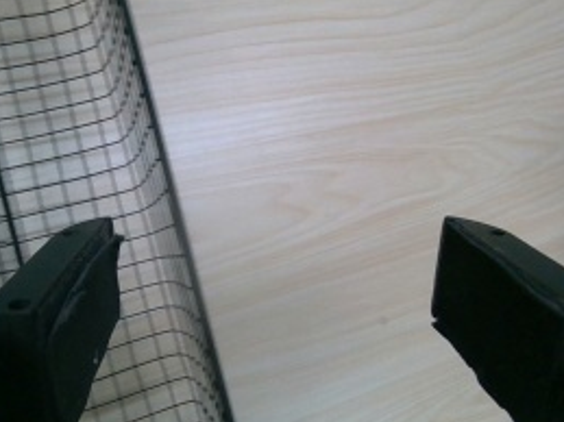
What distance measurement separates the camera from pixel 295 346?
31.3 cm

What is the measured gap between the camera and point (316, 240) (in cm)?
32.7

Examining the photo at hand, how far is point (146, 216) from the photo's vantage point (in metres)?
0.28

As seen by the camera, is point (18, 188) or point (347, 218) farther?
point (347, 218)

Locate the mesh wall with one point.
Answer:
(94,118)

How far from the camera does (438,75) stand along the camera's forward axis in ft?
1.26

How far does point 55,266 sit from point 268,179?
0.813 feet

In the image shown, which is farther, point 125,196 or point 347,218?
point 347,218

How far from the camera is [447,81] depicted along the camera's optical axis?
0.39 m

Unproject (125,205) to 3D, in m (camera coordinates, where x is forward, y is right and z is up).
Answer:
(0.280, -0.096, 0.003)

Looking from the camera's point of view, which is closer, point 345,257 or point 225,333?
point 225,333

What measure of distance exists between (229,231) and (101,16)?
15.7 cm

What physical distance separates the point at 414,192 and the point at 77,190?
23.8 cm

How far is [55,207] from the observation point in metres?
0.26

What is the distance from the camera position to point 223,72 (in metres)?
0.31

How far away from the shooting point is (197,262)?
29.3cm

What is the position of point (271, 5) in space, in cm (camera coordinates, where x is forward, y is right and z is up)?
(33.2, -0.9, 14.3)

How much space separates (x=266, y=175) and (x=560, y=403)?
0.838ft
